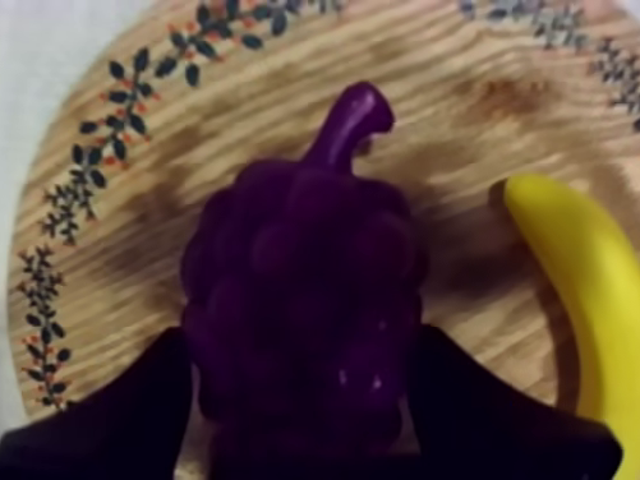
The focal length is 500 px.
Question: Any idea how far the spot at (340, 198) is from the banana at (599, 307) in mm? Use a full sentence.
Answer: Measured point to point, the spot at (340, 198) and the banana at (599, 307) are 92 millimeters apart.

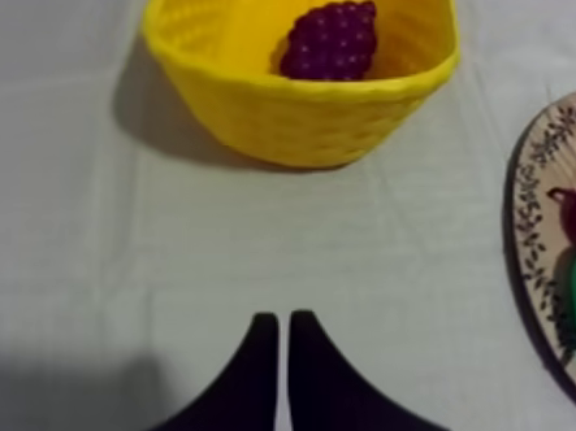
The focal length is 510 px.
Question: Any idea how far the bench at (16, 239) is from the yellow basket at (289, 114) in mm? Use a full sentence.
Answer: Measured point to point, the bench at (16, 239) and the yellow basket at (289, 114) are 225 millimeters apart.

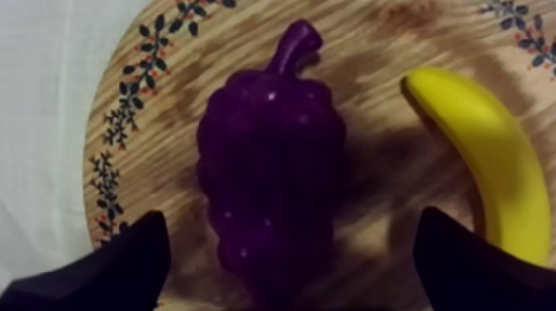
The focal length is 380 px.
Question: Any idea how far the curved yellow toy banana at (490, 157) is from the spot at (473, 15) in mm? Use a full sentence.
Answer: Measured point to point, the curved yellow toy banana at (490, 157) and the spot at (473, 15) are 74 millimeters apart.

